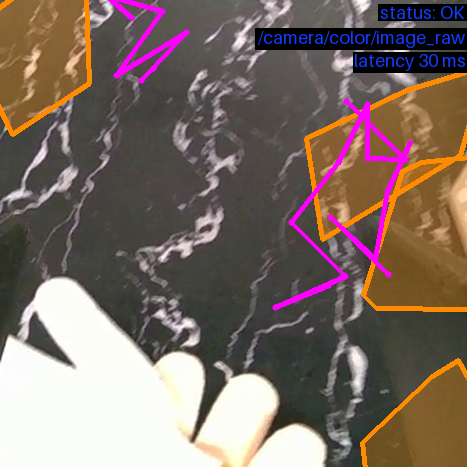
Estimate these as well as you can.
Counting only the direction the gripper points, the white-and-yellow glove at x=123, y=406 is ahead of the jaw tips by 0.6 centimeters.
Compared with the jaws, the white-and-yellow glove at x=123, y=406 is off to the left.
